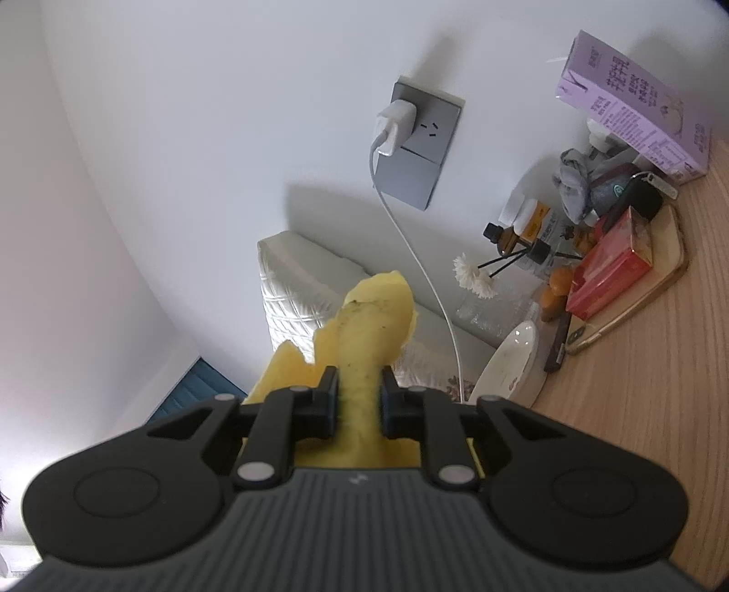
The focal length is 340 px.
Input: How far away does point (x=248, y=196) sit from the point where this was shot? Measure in centimetres.
Output: around 68.2 cm
Input: From the camera, how far is point (x=438, y=72)? Measure in centimetres.
Output: around 31.0 cm
Input: How far is point (x=521, y=520) from where the picture was taken? Measure in centimetres.
Output: around 4.2 cm
Input: Distance from camera: which is greater, point (x=515, y=74) or point (x=501, y=564)?
Output: point (x=515, y=74)
